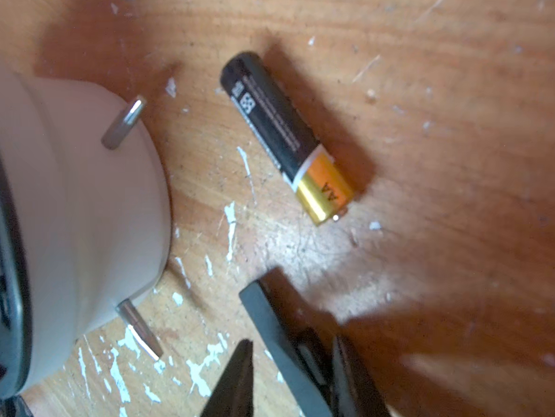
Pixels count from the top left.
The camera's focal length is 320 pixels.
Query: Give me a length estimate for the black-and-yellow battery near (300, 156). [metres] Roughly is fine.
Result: About 0.05 m.
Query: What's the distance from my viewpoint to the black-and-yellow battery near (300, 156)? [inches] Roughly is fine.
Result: About 3 in.
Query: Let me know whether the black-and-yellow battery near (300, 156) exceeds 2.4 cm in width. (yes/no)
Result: No.
